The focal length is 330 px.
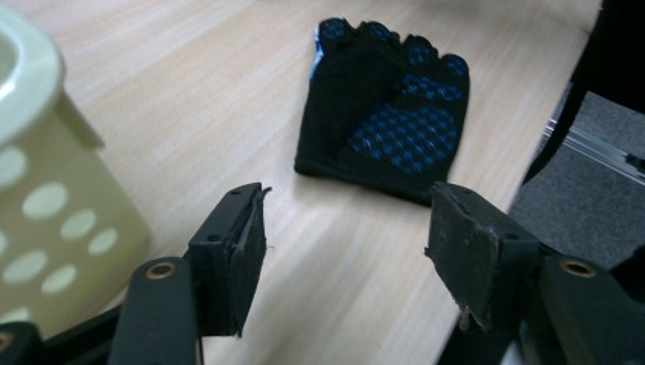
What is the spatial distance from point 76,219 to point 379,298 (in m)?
0.103

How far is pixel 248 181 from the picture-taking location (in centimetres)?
14.7

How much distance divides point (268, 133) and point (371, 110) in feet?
0.173

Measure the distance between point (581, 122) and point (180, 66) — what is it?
1406 mm

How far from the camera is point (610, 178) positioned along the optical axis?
1042 mm

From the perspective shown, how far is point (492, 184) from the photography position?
0.160 m

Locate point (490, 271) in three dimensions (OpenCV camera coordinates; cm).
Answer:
(3.5, 1.9, 6.9)

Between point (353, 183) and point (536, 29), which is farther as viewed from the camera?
point (536, 29)

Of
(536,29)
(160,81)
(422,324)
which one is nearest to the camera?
(422,324)

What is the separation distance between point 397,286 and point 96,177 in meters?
0.109

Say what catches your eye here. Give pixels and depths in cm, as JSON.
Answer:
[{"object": "pale yellow perforated basket", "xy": [29, 114], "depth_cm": 5.5}]

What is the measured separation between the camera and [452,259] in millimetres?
85

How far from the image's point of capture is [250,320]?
4.68 inches

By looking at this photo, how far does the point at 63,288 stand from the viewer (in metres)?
0.101

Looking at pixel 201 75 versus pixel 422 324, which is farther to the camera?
pixel 201 75

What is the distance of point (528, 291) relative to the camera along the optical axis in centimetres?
6.6

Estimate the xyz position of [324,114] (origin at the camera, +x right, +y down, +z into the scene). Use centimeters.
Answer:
(0.1, -3.1, 14.9)

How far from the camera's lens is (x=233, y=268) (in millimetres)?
69
